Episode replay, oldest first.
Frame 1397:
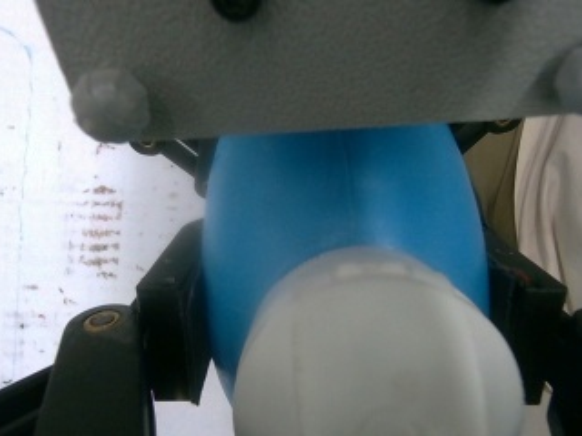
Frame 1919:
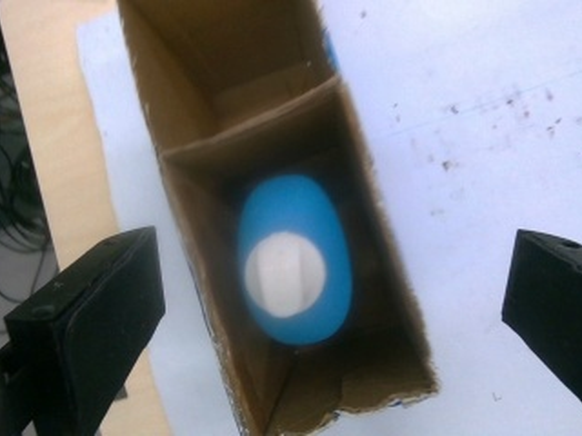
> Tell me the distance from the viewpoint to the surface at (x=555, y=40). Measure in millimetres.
approx. 334 mm
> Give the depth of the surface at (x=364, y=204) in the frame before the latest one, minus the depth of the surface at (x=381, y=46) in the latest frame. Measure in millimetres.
-285 mm
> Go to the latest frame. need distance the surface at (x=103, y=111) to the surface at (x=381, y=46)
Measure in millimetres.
approx. 279 mm
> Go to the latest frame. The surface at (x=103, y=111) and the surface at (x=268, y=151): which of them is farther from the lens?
the surface at (x=103, y=111)
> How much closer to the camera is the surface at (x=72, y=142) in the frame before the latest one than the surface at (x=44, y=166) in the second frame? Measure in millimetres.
111 mm
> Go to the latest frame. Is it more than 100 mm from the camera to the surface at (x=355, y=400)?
yes
